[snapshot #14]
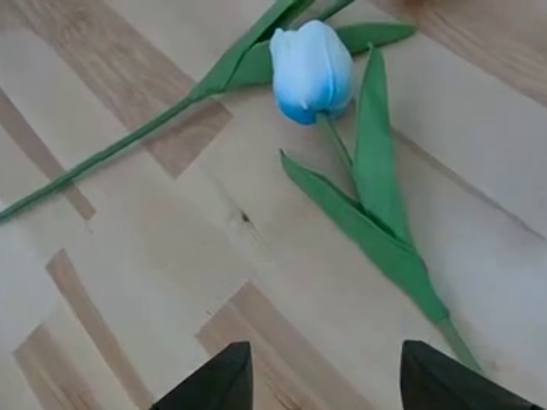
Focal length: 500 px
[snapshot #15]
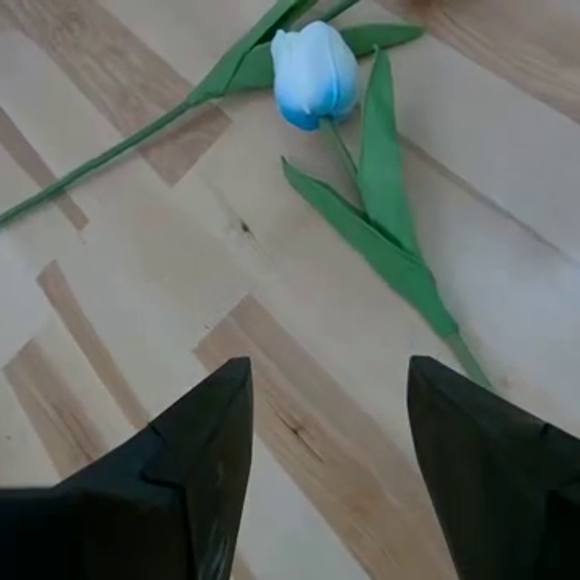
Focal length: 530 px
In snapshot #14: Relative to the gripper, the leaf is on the right.
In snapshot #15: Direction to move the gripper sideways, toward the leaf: right.
